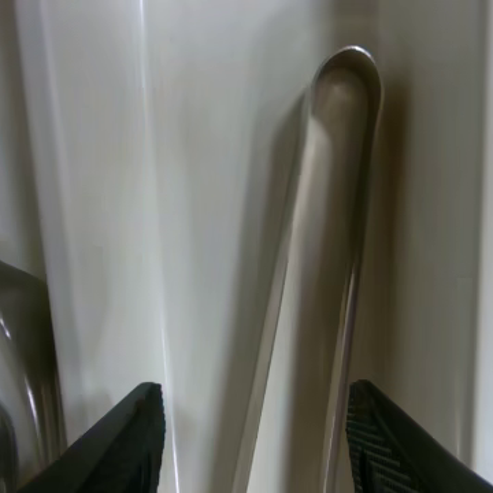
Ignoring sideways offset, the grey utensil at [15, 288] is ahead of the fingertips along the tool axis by 5.3 cm.
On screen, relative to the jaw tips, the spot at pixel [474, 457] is lower.
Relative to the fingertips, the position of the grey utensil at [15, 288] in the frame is higher.
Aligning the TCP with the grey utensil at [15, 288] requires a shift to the left.
